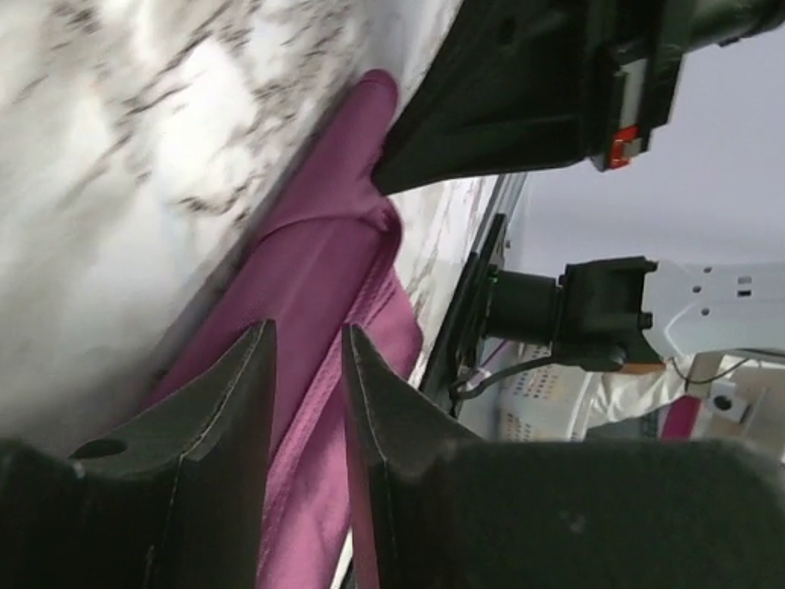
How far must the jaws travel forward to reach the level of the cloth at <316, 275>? approximately 4.2cm
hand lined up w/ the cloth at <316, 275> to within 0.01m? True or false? false
